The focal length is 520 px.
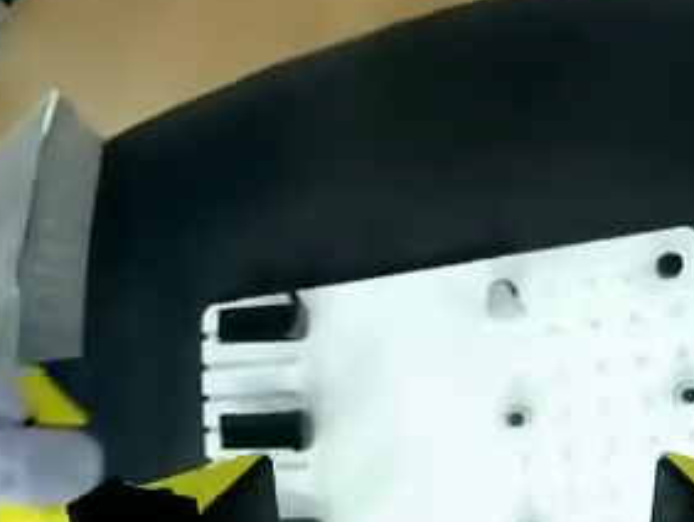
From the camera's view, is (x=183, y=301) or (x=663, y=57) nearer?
(x=663, y=57)

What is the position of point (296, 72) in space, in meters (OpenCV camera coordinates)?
(-0.043, -0.139, 0.372)

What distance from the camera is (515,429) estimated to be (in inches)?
8.91

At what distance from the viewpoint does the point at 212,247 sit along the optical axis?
36.4cm

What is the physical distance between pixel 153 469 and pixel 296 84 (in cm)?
29.6

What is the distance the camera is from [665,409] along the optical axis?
194 millimetres

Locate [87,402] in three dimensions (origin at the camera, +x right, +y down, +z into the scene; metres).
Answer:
(-0.235, 0.117, 0.407)

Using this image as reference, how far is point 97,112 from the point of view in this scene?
80.12 inches

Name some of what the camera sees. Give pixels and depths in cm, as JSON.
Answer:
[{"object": "board", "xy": [439, 422], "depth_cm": 24.6}]

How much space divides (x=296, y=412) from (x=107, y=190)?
318 mm

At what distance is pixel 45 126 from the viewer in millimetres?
414

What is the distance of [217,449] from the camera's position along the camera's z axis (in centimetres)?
31.0

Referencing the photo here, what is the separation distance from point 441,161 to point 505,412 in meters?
0.143

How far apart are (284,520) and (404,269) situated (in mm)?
158

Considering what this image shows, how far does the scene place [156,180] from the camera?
0.422 meters

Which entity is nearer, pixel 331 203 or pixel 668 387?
pixel 668 387

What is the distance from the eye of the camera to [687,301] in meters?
0.201

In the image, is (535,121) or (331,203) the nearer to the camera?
(535,121)
